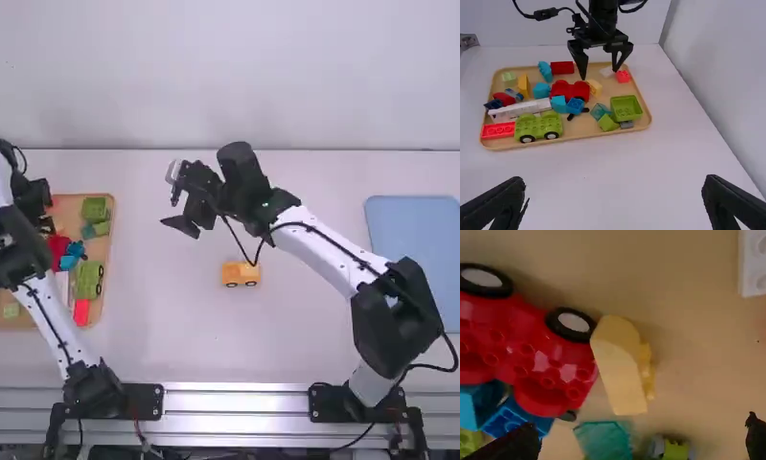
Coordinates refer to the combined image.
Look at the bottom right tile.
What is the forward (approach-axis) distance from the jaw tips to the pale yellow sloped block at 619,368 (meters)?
0.029 m
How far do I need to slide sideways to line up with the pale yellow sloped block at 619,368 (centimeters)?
left: 1.2 cm
